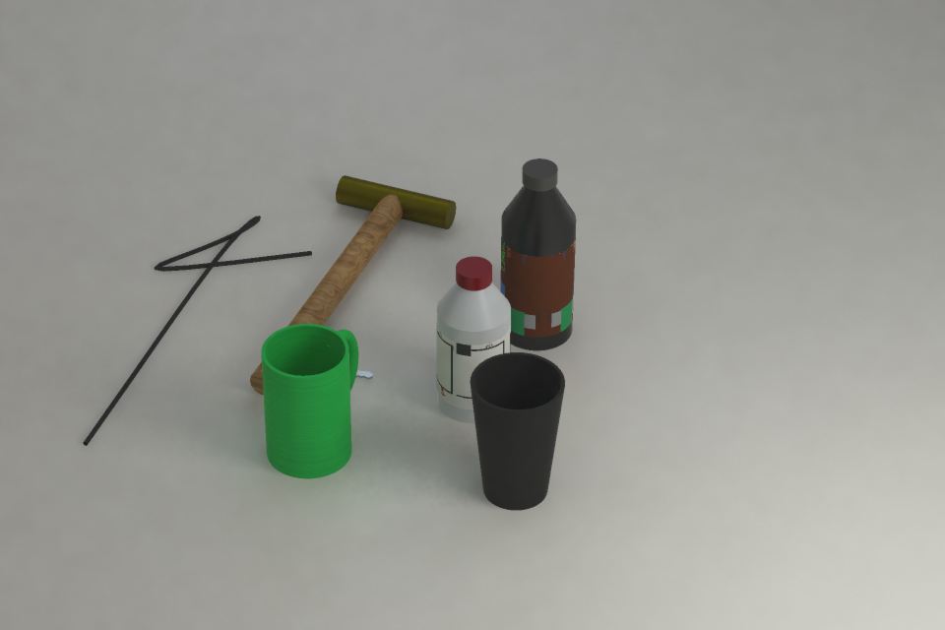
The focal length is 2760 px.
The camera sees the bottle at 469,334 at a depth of 226cm.
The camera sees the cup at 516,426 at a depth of 217cm.
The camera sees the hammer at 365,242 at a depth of 249cm.
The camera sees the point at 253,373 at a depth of 234cm.
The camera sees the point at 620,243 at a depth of 253cm.
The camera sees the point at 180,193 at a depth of 259cm.
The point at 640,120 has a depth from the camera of 269cm.
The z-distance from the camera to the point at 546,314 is 238cm.
